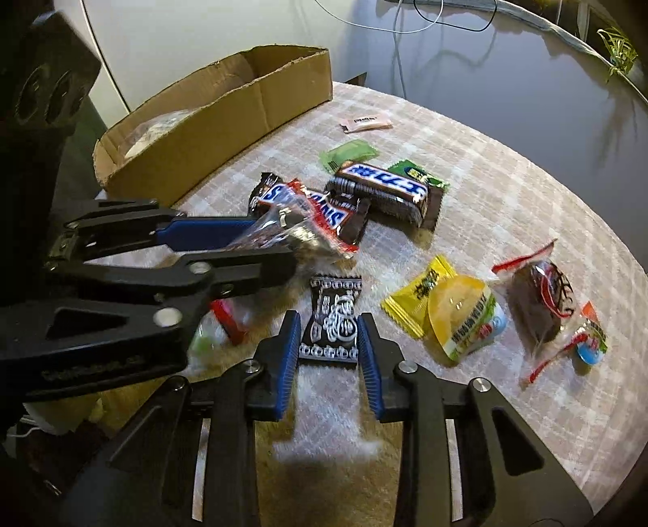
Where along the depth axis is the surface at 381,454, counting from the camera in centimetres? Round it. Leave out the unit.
9

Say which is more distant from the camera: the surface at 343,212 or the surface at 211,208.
surface at 211,208

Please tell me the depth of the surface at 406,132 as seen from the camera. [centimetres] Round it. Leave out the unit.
20

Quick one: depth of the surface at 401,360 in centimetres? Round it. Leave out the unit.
8

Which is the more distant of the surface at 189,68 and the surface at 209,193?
surface at 189,68

